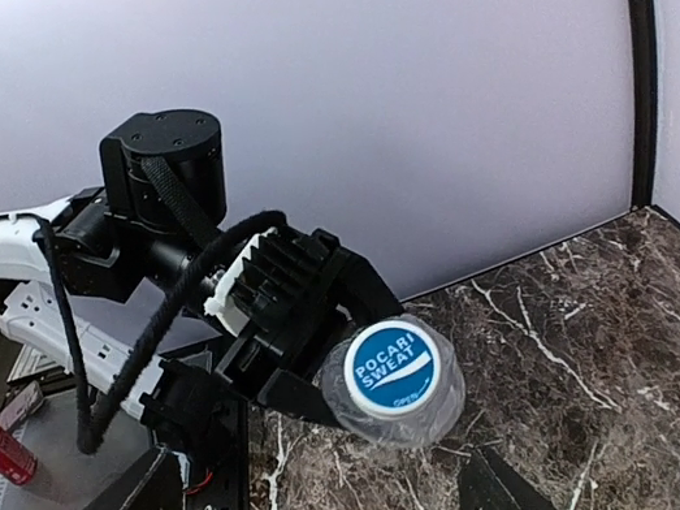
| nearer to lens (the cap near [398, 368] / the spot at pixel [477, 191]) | cap near [398, 368] |
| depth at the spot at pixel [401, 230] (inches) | 24.7 |
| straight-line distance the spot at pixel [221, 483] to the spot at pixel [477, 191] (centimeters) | 51.4 |
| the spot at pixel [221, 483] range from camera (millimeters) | 467 |
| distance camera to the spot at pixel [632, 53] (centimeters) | 53.4 |
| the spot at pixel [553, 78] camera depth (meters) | 0.539 |
